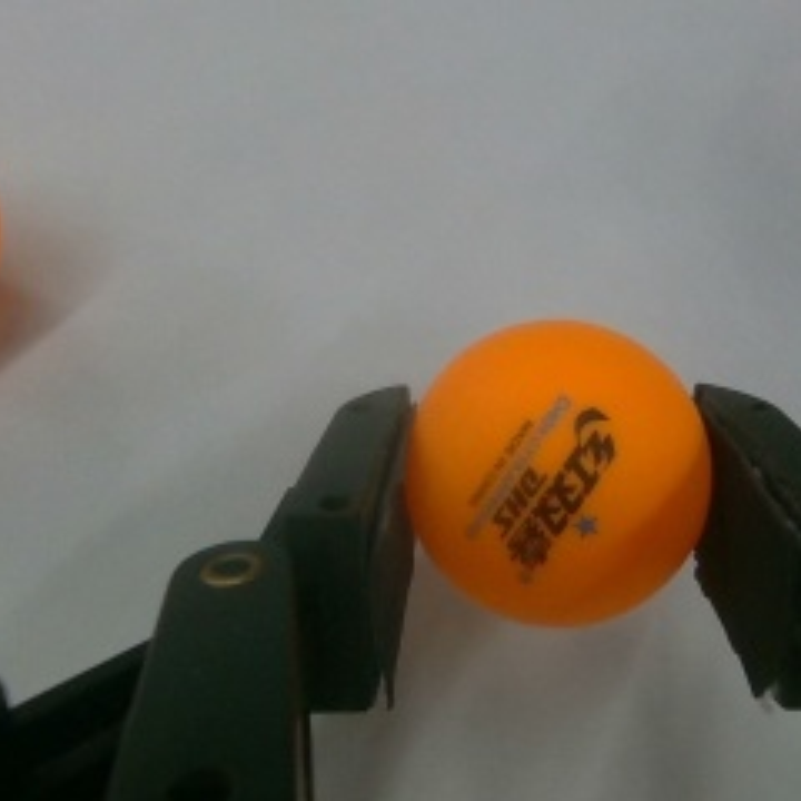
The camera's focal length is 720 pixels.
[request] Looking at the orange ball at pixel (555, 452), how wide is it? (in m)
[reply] roughly 0.033 metres
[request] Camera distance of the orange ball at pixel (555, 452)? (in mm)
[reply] Approximately 69 millimetres.
